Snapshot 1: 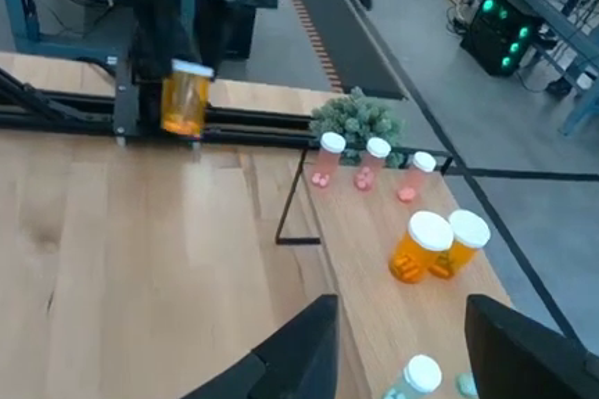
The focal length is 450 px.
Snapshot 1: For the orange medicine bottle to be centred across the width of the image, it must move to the left.
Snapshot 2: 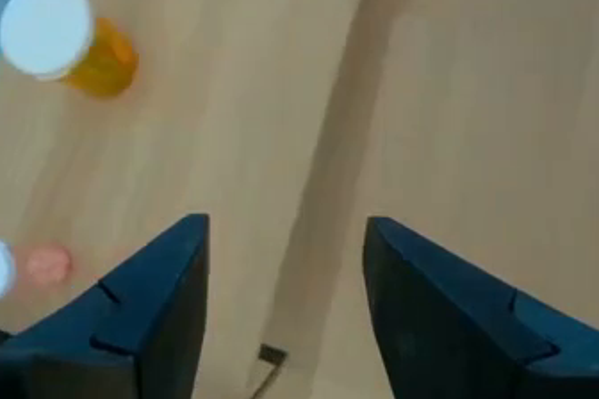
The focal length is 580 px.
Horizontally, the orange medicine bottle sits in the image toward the left.
